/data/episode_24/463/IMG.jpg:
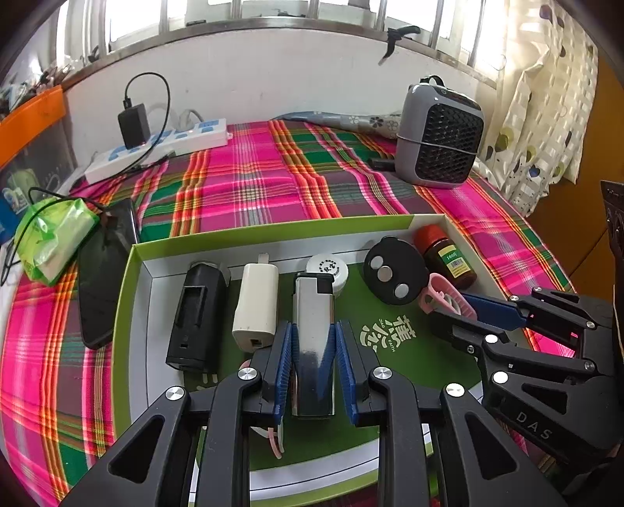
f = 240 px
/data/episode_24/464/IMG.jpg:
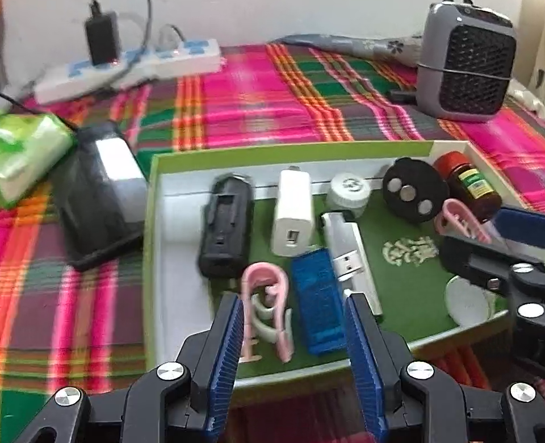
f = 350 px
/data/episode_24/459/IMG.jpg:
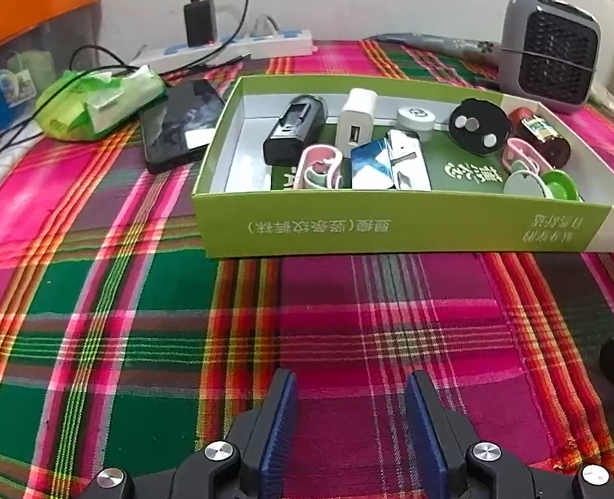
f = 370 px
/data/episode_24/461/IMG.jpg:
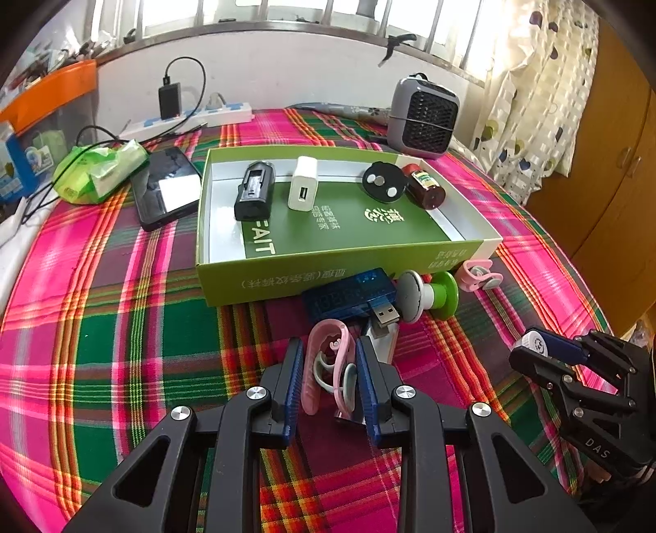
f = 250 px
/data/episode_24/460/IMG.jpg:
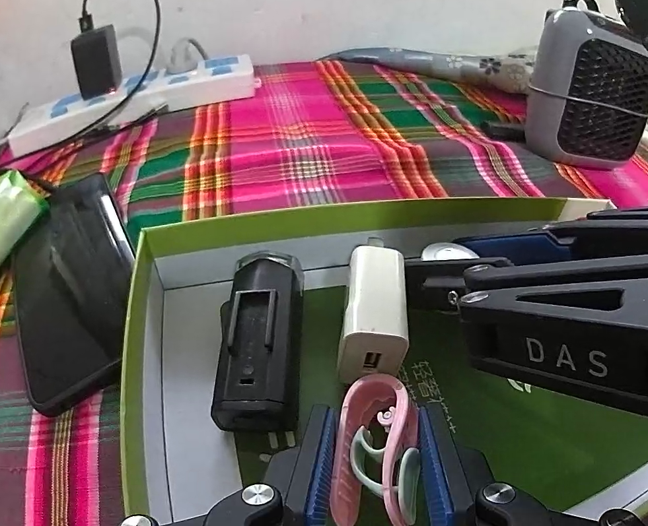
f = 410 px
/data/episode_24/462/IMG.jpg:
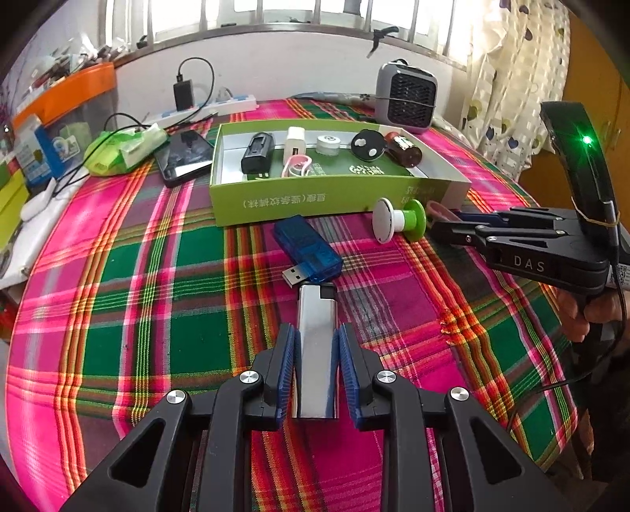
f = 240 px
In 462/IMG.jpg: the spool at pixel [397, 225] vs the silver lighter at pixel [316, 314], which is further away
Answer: The spool
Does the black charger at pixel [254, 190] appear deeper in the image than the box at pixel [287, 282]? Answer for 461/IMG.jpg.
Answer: Yes
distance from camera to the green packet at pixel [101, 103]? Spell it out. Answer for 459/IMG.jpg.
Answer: Two hundred sixty-seven millimetres
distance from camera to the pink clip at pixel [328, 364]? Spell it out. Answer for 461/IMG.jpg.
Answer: One hundred nineteen millimetres
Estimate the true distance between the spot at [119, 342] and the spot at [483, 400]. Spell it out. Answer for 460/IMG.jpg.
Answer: One hundred fifty millimetres
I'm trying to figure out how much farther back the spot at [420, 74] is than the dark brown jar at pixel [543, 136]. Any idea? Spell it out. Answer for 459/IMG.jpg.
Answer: One hundred eighty millimetres
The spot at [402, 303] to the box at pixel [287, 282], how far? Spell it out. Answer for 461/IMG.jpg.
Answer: Seventy millimetres
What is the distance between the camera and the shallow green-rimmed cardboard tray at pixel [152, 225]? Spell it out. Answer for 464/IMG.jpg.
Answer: One hundred seventy-eight millimetres
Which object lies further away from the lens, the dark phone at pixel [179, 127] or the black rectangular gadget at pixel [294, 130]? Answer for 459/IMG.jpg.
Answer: The dark phone
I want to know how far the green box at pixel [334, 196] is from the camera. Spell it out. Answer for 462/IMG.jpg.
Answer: One hundred seventy-four millimetres
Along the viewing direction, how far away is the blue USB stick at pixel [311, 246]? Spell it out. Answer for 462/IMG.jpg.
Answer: One hundred fifty-three millimetres
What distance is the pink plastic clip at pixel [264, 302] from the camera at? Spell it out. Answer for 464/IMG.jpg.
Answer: One hundred seventy-three millimetres
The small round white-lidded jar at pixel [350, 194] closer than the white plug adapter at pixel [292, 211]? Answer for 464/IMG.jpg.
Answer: No
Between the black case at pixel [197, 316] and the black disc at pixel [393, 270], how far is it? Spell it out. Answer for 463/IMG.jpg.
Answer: One hundred twenty-one millimetres
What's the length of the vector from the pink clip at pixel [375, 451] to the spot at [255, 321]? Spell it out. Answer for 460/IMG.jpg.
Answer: Fifty-eight millimetres
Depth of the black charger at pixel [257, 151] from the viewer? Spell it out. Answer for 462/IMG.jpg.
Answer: Two hundred seven millimetres
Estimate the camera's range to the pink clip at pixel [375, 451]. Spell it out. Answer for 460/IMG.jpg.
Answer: One hundred eight millimetres
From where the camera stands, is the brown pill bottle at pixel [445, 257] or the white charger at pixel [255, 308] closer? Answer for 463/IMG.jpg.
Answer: The white charger
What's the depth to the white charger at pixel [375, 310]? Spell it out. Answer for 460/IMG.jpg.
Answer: One hundred twenty-five millimetres
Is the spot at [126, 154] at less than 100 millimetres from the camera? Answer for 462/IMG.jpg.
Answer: No
